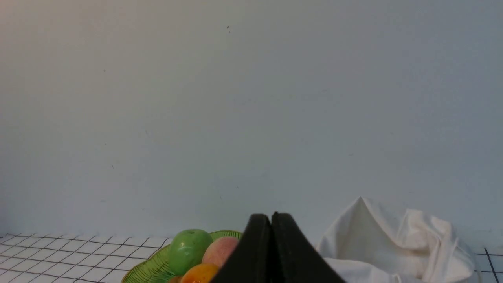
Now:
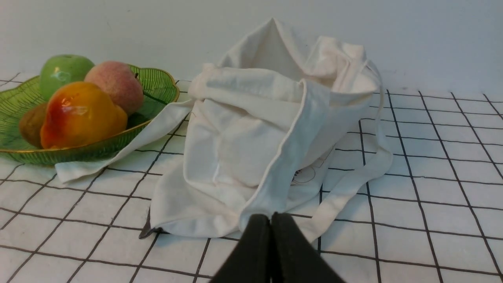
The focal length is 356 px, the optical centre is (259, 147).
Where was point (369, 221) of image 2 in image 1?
out of view
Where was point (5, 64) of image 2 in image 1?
[138, 230]
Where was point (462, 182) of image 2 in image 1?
out of view
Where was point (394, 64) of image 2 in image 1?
[487, 227]
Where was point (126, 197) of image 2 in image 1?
out of view
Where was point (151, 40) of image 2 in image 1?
[255, 210]
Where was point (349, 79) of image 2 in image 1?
[442, 263]
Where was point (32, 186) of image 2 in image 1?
out of view
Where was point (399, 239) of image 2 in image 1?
out of view
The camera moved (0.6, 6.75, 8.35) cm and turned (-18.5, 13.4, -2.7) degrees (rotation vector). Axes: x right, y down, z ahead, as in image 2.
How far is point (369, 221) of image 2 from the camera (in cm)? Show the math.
Same point in image 1: out of view, so can't triangulate
Estimated depth ≈ 33.1 cm
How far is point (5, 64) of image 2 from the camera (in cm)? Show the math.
Same point in image 1: (138, 230)
Lens distortion: small
Corrected for the turn = (138, 230) rotated by (18.5, -13.4, 2.7) degrees = (37, 107)
Shift in y = 107 - 64 = 43 px
Pixels from centre = 107 - 147 = -40 px
Depth = (focal length * move down - pixels from centre * move ahead) / shift = (356 * 6.75 - (-40) * 8.35) / 43 = (2403 - (-334)) / 43 = 2737 / 43 = 63.7 cm
